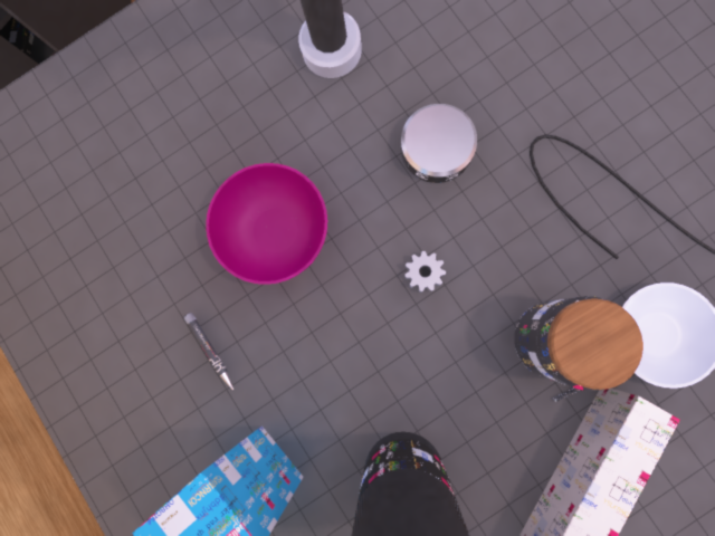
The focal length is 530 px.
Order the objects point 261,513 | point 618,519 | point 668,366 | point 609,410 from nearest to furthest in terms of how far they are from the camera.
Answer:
point 261,513 → point 618,519 → point 609,410 → point 668,366

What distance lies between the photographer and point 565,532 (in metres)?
0.490

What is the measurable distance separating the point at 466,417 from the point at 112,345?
41.9cm

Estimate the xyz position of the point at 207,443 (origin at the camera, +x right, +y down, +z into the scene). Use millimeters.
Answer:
(-172, 201, 609)

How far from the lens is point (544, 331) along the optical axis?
0.485 meters

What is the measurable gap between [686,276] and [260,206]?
490mm

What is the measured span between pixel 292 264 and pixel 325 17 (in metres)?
0.264

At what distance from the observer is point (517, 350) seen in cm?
58.4

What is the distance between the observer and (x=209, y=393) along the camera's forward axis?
61.5cm

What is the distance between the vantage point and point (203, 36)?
26.14 inches

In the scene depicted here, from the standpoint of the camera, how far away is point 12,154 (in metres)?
0.663

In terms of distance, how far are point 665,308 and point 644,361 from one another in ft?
0.207

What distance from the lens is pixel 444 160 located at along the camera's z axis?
1.941 feet

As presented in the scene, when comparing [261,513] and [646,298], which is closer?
[261,513]

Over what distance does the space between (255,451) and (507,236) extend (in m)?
0.362

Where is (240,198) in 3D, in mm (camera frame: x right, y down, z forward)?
(-135, -81, 618)

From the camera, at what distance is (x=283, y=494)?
20.29 inches

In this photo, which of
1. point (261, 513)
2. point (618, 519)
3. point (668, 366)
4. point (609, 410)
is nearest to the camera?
point (261, 513)

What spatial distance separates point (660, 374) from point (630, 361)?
14.7 cm

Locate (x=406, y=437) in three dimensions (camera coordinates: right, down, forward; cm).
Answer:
(5.2, 18.0, 56.8)

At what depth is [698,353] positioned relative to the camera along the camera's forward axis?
57.1 cm

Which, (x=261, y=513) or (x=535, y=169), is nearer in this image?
(x=261, y=513)
